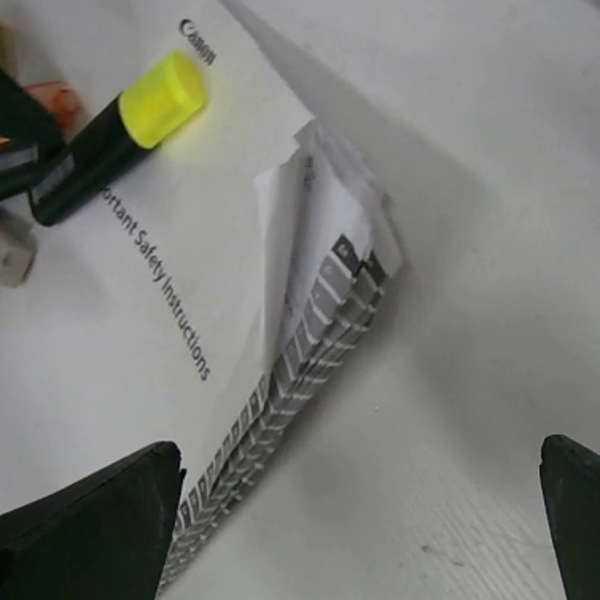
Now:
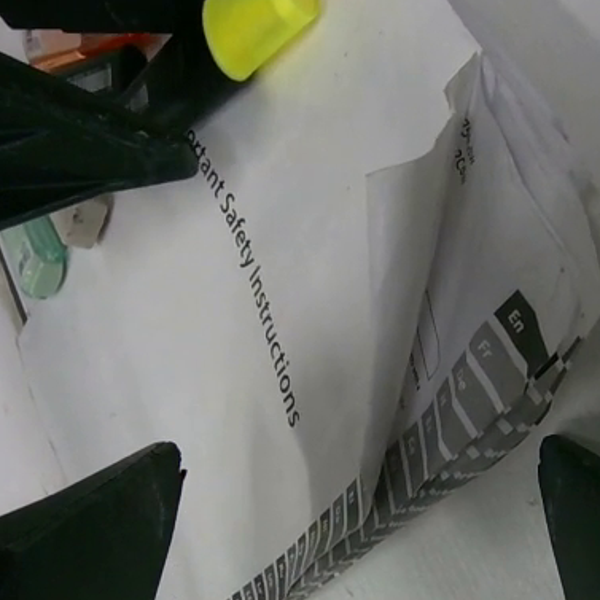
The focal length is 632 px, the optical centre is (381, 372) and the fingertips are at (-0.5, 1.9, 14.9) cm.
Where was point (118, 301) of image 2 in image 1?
[42, 327]
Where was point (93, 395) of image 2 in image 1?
[17, 413]
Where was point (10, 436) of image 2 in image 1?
out of view
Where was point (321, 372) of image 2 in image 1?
[225, 335]
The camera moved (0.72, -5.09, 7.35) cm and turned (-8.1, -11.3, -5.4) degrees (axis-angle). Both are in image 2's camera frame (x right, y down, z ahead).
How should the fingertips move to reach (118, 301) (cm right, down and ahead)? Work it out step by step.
In image 1: (42, 327)
Lens distortion: small
Without the rotation = (42, 327) rotated by (8.1, 11.3, 5.4) degrees = (193, 218)
Disparity in y = 218 - 301 = -83 px
Pixels from centre = 218 - 372 = -154 px
Depth = (focal length * move down - pixels from centre * move ahead) / disparity = (632 * (-5.09) - (-154) * 7.35) / (-83) = (-3216.88 - (-1131.9)) / (-83) = -2084.98 / (-83) = 25.1 cm
Right of the camera = (x - centre x) * depth / focal length = (118 - 381) * 25.1 / 632 = -10.4 cm
Down from the camera = (y - centre y) * depth / focal length = (301 - 372) * 25.1 / 632 = -2.8 cm
Offset = (right, down, depth) - fingertips = (-10.4, -2.8, 25.1) - (-0.5, 1.9, 14.9) = (-9.9, -4.7, 10.2) cm
Between the fingers? no
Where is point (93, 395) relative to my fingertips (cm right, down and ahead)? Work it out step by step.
In image 1: (17, 413)
Lens distortion: small
Without the rotation = (17, 413) rotated by (8.1, 11.3, 5.4) degrees = (169, 298)
Disparity in y = 298 - 395 = -97 px
Pixels from centre = 298 - 372 = -74 px
Depth = (focal length * move down - pixels from centre * move ahead) / disparity = (632 * (-5.09) - (-74) * 7.35) / (-97) = (-3216.88 - (-543.9)) / (-97) = -2672.98 / (-97) = 27.6 cm
Right of the camera = (x - centre x) * depth / focal length = (93 - 381) * 27.6 / 632 = -12.6 cm
Down from the camera = (y - centre y) * depth / focal length = (395 - 372) * 27.6 / 632 = 1.0 cm
Offset = (right, down, depth) - fingertips = (-12.6, 1.0, 27.6) - (-0.5, 1.9, 14.9) = (-12.1, -0.9, 12.7) cm
Between the fingers? no
